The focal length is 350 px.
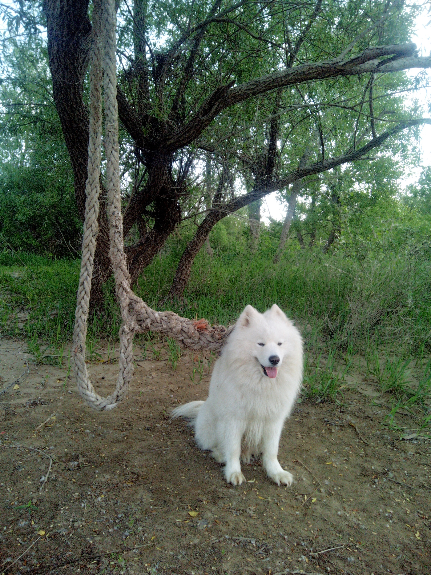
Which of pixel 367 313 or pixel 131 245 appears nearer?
pixel 367 313

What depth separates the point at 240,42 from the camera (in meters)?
4.12

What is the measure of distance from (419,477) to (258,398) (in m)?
1.24

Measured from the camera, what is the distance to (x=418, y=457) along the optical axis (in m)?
2.56

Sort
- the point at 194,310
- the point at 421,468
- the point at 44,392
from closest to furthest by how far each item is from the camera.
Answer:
the point at 421,468 < the point at 44,392 < the point at 194,310

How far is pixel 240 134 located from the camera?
4.93 m

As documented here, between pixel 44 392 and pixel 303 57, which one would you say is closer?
pixel 44 392

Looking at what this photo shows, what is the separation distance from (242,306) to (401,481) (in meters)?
2.89

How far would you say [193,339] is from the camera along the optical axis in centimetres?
230

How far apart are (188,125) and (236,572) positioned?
3.87m

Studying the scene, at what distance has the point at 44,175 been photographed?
963cm

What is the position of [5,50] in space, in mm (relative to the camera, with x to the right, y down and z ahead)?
(-2410, -2718, 4027)

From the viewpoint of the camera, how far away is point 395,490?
225 cm

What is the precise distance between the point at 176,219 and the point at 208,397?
3.22 meters

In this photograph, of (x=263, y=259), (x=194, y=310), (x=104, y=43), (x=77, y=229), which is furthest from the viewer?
(x=77, y=229)

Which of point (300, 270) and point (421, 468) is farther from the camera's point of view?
point (300, 270)

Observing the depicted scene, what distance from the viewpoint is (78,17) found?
131 inches

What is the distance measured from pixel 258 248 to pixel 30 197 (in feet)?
21.2

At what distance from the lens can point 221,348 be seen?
7.99 feet

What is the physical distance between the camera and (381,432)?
2883 millimetres

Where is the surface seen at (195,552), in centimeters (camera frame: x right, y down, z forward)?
(-10, 130, 173)

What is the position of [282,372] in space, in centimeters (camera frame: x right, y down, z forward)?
(43, 55, 225)

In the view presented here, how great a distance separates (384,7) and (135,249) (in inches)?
167
